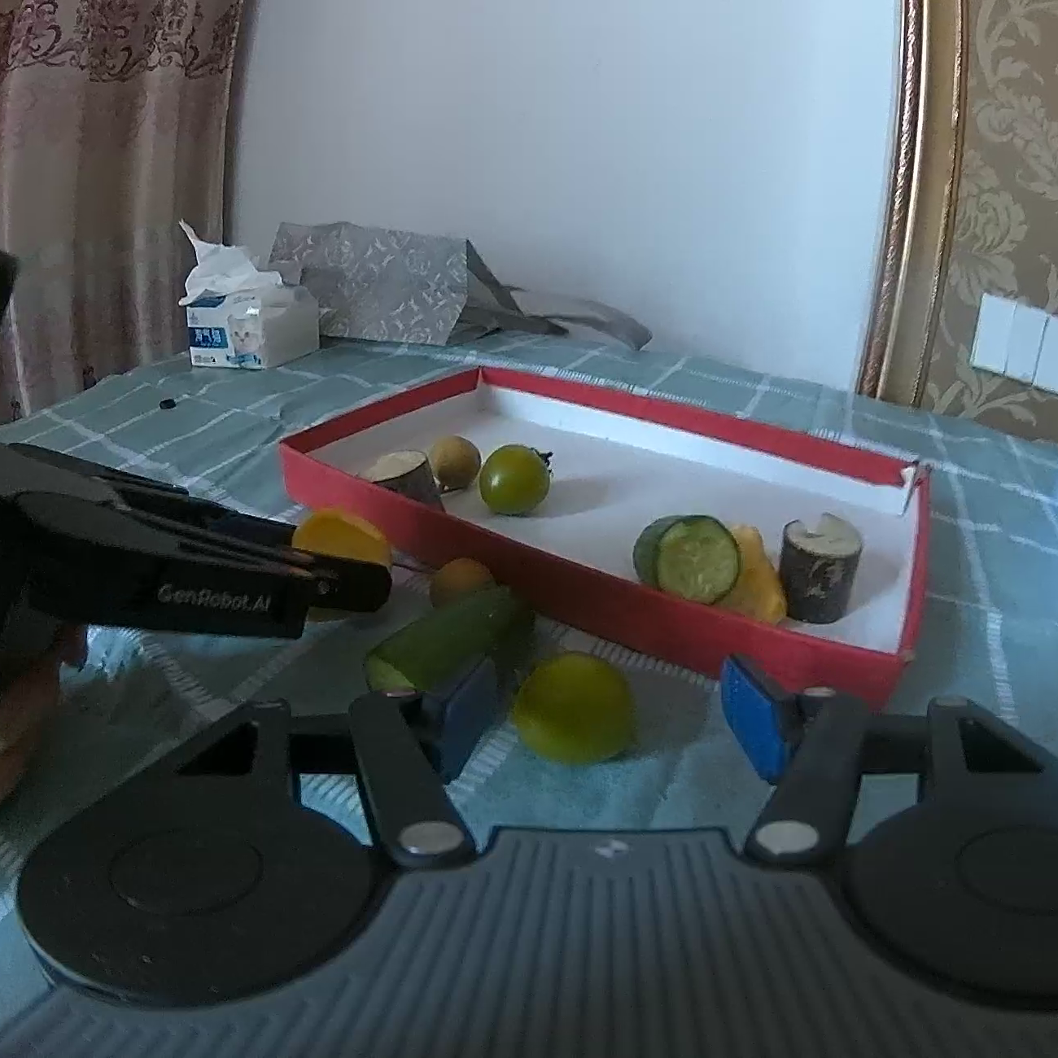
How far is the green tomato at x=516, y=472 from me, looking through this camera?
11.7 inches
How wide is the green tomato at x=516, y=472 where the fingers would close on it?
1.4 inches
